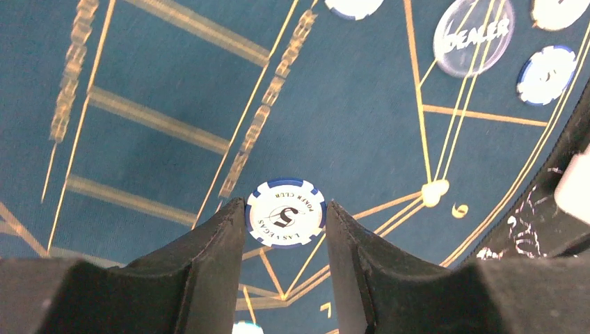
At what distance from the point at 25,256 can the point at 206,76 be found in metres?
0.187

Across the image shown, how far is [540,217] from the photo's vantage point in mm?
277

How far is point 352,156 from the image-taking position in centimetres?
21.9

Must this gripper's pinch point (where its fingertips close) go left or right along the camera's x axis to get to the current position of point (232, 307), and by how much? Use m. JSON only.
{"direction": "left", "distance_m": 0.020}

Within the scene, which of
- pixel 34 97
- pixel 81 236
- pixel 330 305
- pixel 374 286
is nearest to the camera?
pixel 374 286

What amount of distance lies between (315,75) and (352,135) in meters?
0.050

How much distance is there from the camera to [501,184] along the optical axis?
0.248 metres

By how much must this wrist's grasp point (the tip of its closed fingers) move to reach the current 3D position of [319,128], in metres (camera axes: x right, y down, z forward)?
(0.023, -0.046, 0.056)

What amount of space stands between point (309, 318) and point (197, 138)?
20.1cm

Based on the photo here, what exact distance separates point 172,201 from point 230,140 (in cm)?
6.2

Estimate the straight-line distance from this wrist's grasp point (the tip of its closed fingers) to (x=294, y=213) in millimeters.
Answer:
7

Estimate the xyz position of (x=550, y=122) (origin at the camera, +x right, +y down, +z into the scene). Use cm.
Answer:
(20.2, -3.6, 23.0)

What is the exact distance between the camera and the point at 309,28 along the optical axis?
0.179 m

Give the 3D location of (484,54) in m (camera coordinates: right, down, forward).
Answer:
(0.128, -0.076, 0.196)

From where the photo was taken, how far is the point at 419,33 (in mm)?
188

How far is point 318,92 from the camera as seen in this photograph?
0.195 m

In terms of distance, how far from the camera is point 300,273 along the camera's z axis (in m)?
0.260

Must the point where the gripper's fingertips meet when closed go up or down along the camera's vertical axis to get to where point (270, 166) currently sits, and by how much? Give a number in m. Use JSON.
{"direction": "up", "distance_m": 0.020}

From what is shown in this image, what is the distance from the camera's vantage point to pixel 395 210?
245 millimetres

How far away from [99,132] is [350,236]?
17.2 centimetres

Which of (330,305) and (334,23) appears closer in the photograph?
(334,23)

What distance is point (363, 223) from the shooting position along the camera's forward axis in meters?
0.246

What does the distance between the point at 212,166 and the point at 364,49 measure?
0.410 feet

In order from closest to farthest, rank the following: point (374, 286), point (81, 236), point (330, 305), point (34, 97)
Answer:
point (374, 286) → point (34, 97) → point (81, 236) → point (330, 305)

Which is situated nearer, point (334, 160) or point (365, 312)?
point (365, 312)

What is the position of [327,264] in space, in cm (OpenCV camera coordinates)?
(3.3, 8.1, 26.0)
